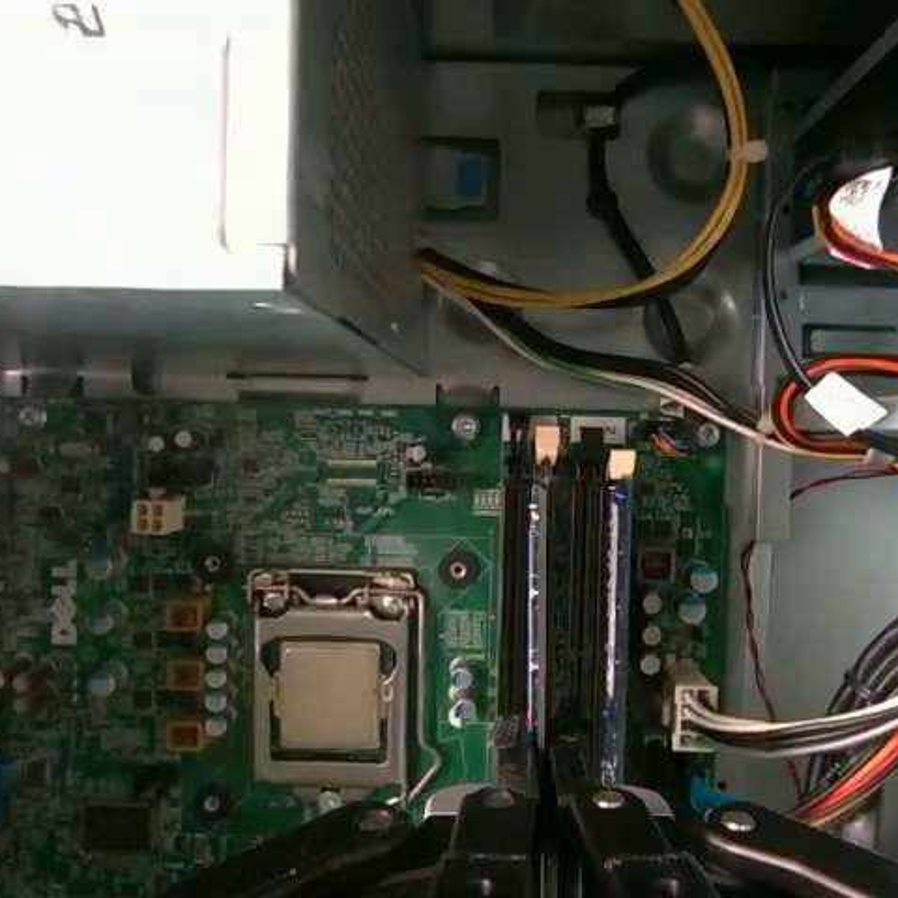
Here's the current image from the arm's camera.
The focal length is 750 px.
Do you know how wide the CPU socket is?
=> 4.6 centimeters
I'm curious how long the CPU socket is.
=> 6.5 centimeters
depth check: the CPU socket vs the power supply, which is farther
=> the CPU socket
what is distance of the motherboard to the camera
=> 22.5 centimeters
